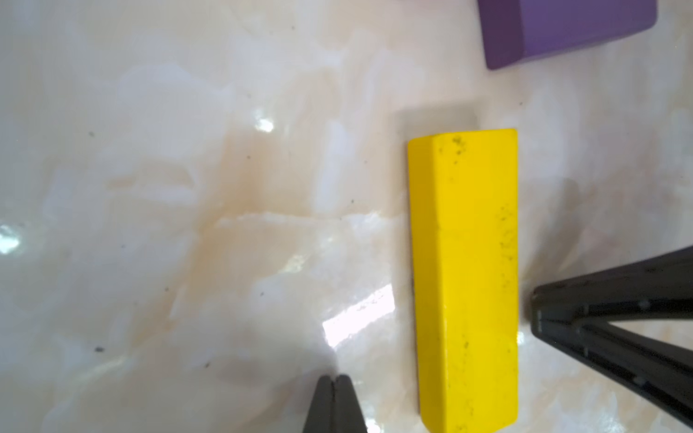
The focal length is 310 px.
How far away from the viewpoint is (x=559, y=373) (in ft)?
0.440

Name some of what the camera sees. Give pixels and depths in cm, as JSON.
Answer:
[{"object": "yellow brick", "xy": [463, 283], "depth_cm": 9.2}]

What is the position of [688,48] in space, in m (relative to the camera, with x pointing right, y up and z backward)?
(0.147, 0.068, -0.140)

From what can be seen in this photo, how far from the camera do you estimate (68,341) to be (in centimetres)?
7.2

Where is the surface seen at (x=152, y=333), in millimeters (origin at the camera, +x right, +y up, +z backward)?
(-50, -28, -78)

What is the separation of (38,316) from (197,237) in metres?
0.038

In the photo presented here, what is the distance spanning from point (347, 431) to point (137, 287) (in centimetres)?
6.0

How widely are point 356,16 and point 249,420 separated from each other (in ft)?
0.370

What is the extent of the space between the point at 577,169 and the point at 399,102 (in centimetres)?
8.1

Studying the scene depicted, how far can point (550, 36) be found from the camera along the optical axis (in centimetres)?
9.4

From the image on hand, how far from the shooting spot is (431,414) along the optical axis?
103 millimetres

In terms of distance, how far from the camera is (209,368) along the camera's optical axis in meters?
0.084

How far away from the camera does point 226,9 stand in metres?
0.077

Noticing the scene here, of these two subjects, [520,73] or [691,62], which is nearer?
[520,73]

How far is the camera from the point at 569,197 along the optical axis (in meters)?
0.125

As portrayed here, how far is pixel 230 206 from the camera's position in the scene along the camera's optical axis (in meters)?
0.082

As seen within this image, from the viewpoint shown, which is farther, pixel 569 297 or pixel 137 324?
pixel 569 297
